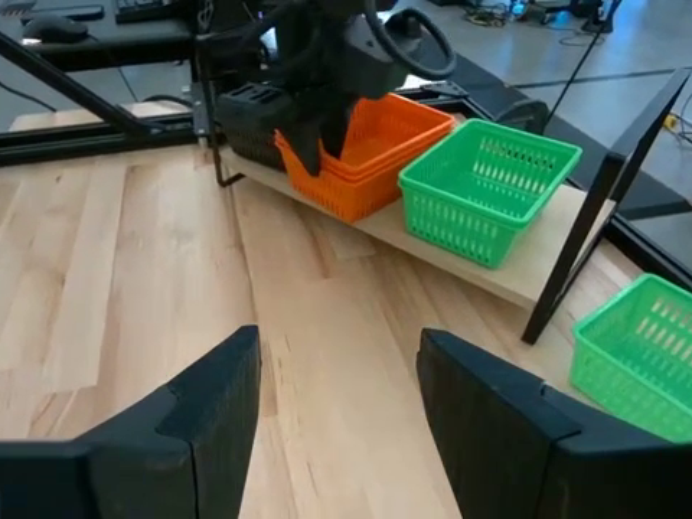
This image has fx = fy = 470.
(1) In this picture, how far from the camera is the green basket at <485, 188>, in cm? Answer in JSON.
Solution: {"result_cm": 51.7}
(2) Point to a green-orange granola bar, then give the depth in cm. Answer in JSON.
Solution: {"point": null, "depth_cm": null}
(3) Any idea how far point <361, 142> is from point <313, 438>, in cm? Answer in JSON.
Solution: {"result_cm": 34.8}
